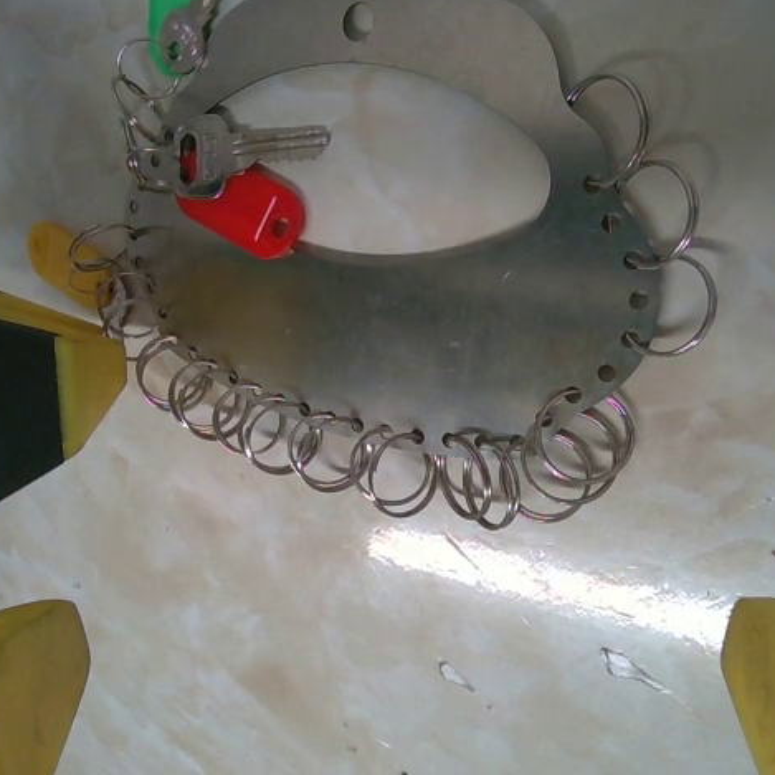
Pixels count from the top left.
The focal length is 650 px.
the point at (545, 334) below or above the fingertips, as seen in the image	above
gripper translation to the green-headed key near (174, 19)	3 in left; 3 in up; 6 in forward
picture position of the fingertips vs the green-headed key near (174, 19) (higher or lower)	lower
